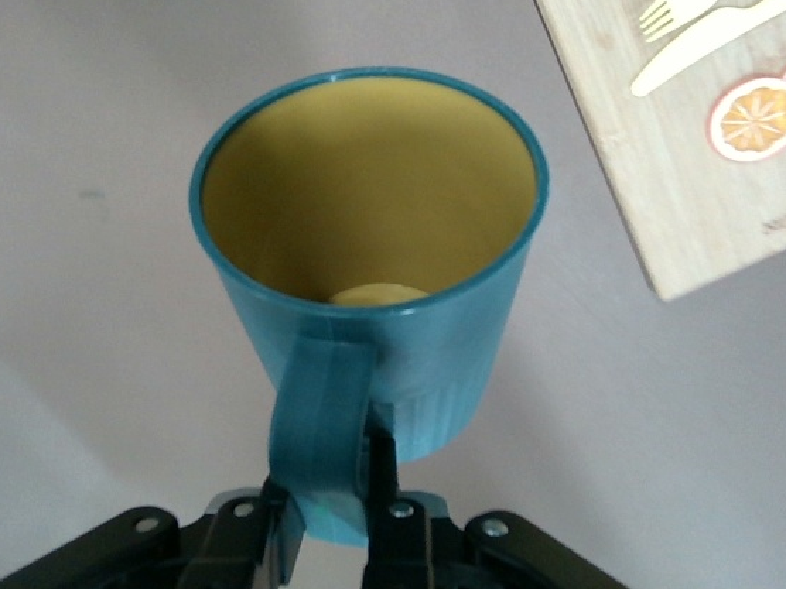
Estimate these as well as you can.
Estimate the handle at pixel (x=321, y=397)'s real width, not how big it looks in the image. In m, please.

0.019 metres

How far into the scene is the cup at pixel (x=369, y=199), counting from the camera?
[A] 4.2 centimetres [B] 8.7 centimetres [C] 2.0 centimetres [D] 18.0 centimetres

D

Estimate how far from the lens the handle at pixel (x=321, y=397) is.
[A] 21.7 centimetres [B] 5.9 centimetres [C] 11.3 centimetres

C

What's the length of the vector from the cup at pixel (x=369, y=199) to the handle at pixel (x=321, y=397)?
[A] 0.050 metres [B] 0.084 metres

B

